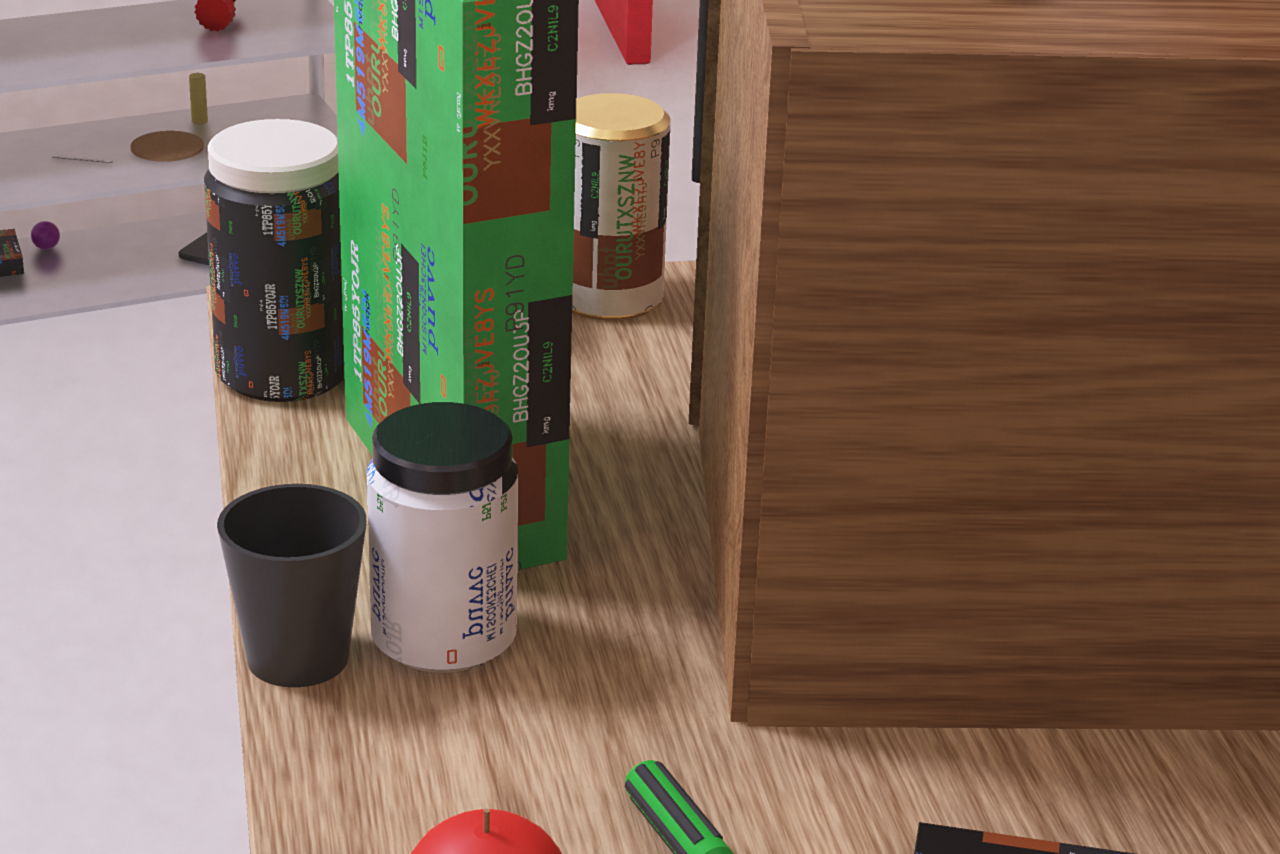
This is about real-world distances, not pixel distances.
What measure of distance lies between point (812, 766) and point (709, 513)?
20.9cm

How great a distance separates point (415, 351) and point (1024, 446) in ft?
1.069

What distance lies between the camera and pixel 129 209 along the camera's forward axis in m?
3.359

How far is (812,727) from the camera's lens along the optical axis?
1.121 metres

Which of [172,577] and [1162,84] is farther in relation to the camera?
[172,577]

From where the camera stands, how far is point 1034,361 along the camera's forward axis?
103.3 centimetres

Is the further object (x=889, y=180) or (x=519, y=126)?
(x=519, y=126)

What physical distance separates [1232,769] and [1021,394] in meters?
0.207

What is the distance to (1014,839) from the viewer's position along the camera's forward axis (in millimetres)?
1019

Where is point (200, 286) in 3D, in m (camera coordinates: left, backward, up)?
(0.560, -3.142, 0.179)

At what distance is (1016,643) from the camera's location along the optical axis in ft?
3.618

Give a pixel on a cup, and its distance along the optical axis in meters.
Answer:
(294, 593), 1.102 meters

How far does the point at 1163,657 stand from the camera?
1109 mm

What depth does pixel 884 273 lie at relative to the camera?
3.317ft

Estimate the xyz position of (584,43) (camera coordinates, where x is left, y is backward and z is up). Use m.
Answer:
(0.090, -3.978, 0.619)

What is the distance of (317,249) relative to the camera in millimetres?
1331

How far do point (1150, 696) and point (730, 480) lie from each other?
0.704ft

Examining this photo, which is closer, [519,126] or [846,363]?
[846,363]
